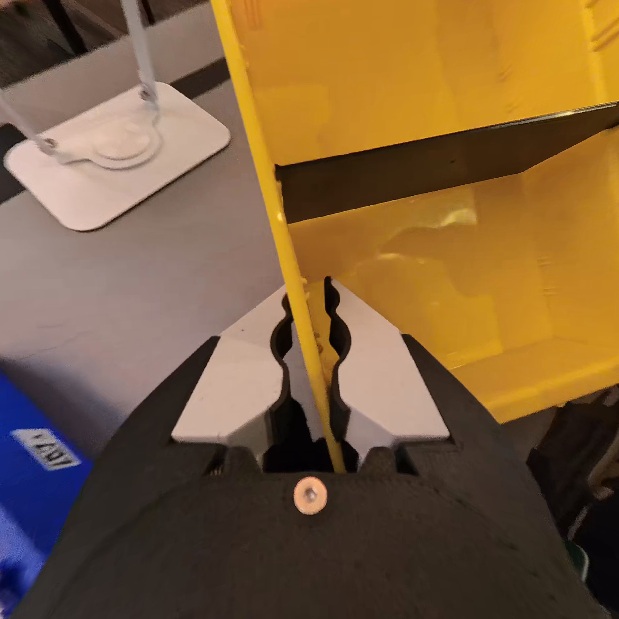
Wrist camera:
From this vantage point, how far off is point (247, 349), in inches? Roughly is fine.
3 in.

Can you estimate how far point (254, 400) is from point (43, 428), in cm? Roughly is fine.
25 cm.

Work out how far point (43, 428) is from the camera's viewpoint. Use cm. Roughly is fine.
21 cm.

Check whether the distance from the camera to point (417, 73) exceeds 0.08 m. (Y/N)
Y.

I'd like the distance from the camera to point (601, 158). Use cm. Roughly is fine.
16 cm.

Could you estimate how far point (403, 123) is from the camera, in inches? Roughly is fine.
7 in.

